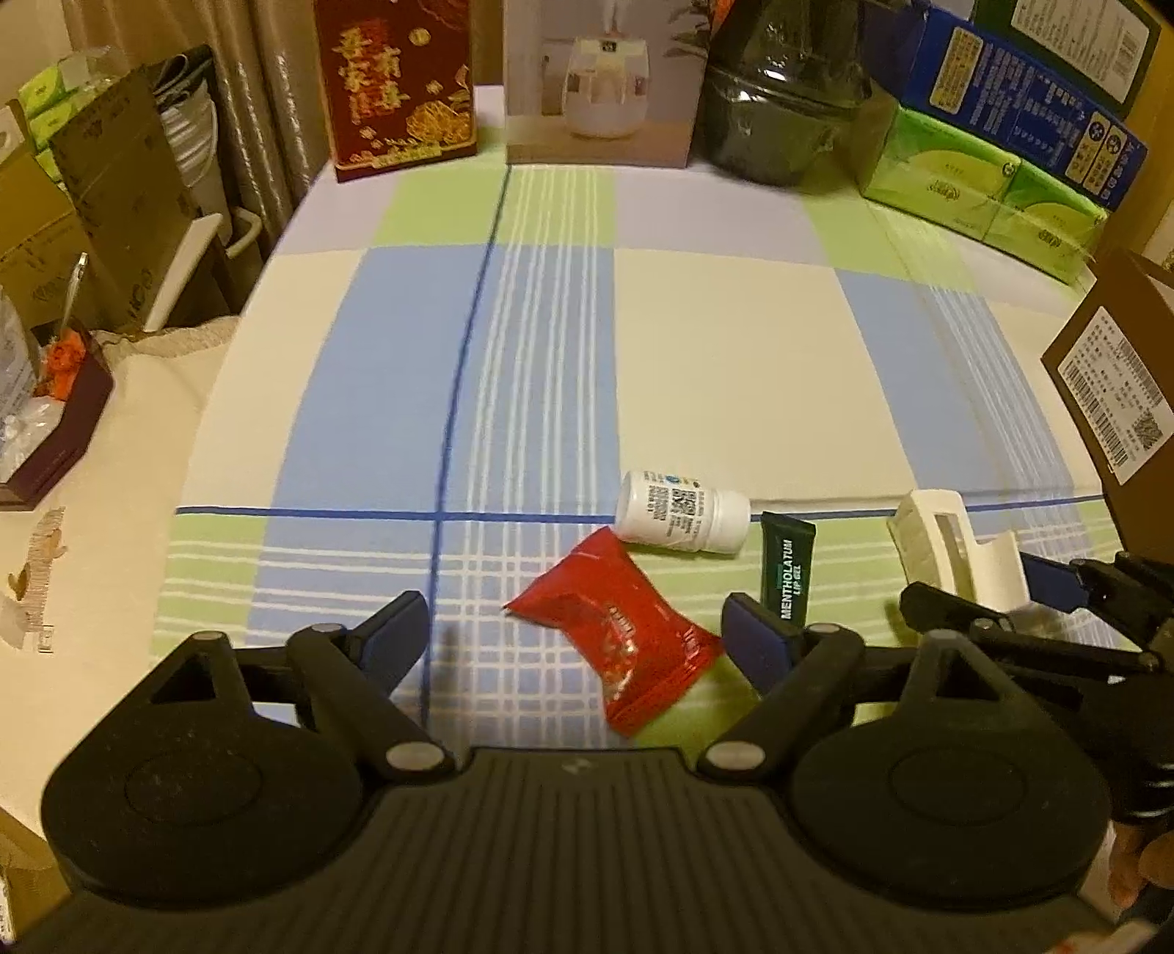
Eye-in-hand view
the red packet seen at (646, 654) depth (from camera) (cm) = 16
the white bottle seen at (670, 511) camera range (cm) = 19
